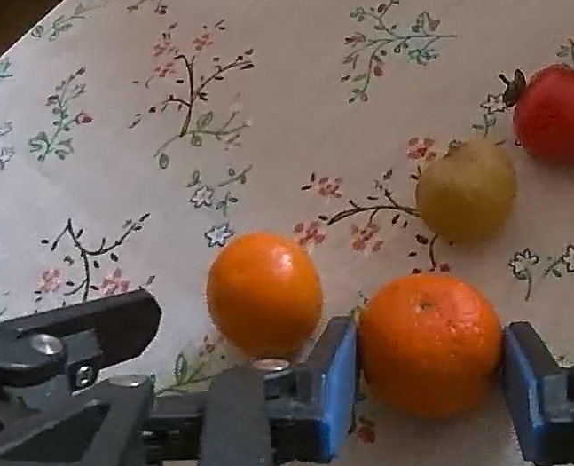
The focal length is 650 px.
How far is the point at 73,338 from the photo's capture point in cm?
15.1

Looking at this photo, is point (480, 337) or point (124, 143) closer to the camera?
point (480, 337)

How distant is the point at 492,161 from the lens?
17.4 centimetres

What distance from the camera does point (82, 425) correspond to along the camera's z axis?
88mm

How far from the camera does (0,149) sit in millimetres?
286

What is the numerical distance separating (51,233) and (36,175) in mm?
35

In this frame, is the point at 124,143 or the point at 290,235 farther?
the point at 124,143

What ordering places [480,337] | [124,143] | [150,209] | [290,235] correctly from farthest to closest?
1. [124,143]
2. [150,209]
3. [290,235]
4. [480,337]

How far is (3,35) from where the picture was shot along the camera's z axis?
961 mm

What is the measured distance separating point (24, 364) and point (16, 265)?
13.2 cm

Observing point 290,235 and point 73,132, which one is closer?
point 290,235

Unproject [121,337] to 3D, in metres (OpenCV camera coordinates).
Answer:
(-0.043, 0.027, 0.165)

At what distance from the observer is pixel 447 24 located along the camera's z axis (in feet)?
0.790

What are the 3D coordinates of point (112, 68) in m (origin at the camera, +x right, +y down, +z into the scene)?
(-0.082, -0.073, 0.291)

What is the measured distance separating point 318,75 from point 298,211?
2.45 inches

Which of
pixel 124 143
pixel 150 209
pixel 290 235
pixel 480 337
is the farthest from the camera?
pixel 124 143

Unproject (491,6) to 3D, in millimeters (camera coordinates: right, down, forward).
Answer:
(78, -89, 239)

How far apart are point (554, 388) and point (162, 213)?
0.163 m

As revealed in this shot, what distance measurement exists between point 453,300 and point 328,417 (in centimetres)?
4.5

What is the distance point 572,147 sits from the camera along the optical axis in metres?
0.180

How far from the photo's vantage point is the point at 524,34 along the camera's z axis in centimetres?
22.6

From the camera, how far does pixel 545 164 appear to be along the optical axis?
19.3cm

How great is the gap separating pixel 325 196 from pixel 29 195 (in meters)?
0.130
